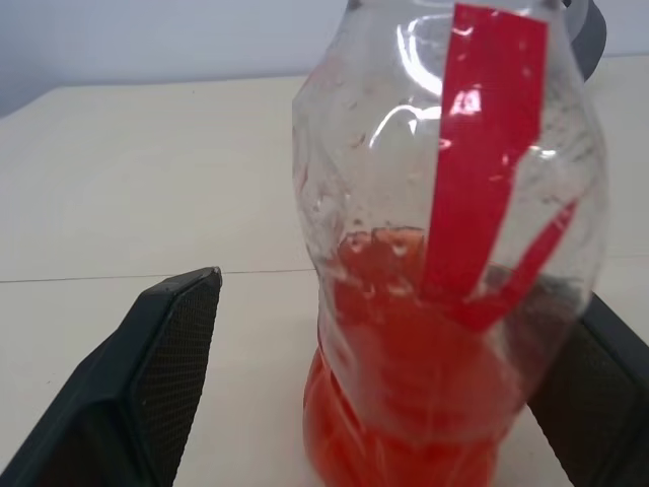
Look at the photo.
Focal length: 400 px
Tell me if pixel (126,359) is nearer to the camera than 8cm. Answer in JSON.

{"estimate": true}

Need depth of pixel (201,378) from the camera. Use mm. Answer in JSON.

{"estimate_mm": 84}

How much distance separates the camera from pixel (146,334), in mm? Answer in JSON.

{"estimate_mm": 65}

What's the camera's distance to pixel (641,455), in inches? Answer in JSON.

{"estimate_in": 2.5}

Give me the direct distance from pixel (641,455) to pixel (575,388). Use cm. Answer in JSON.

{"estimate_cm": 1.2}

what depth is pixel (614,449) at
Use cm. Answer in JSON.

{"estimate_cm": 6.5}

